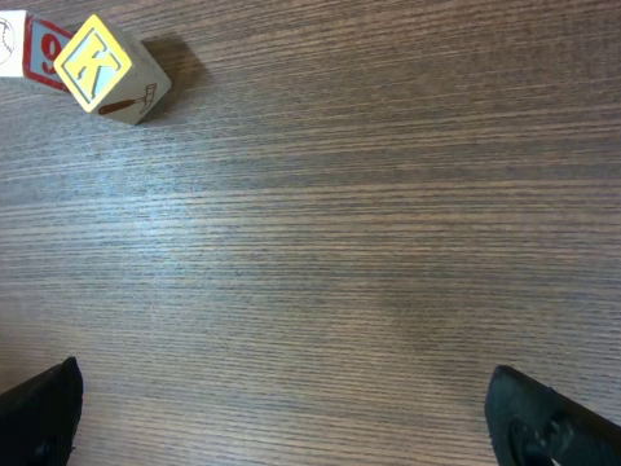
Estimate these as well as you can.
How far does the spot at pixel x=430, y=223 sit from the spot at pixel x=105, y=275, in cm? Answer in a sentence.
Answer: The segment joining the spot at pixel x=105, y=275 and the spot at pixel x=430, y=223 has a length of 15.8 cm.
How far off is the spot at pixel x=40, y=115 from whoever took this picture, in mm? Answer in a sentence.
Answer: Looking through the camera, the spot at pixel x=40, y=115 is about 211 mm away.
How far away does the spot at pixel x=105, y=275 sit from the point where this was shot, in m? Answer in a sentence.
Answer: The camera sees the spot at pixel x=105, y=275 at a depth of 0.207 m.
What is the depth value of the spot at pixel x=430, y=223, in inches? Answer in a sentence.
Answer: The spot at pixel x=430, y=223 is at a depth of 6.7 in.
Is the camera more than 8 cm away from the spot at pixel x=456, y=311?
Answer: yes
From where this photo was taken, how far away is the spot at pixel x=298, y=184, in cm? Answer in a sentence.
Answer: The estimated depth of the spot at pixel x=298, y=184 from the camera is 18.2 cm.
